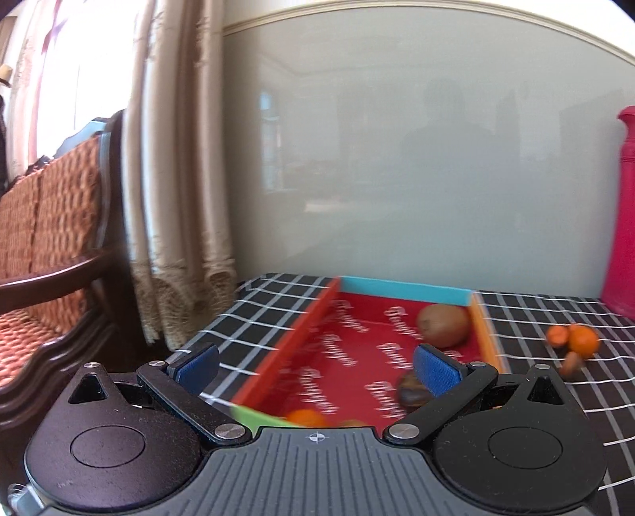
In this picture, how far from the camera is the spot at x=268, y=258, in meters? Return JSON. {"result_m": 0.617}
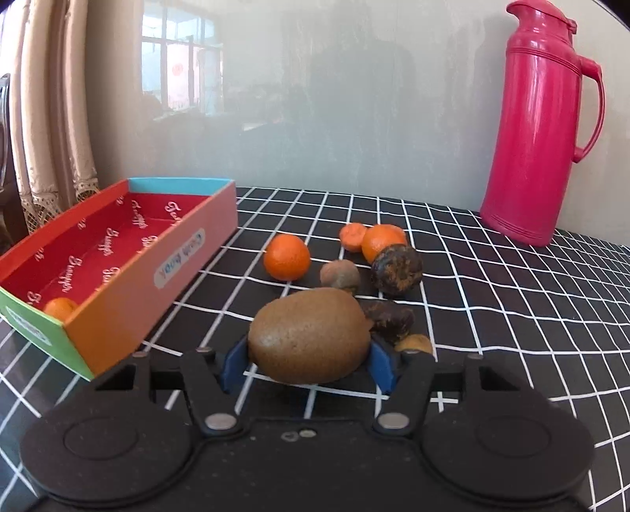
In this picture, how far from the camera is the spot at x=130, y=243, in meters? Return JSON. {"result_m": 0.293}
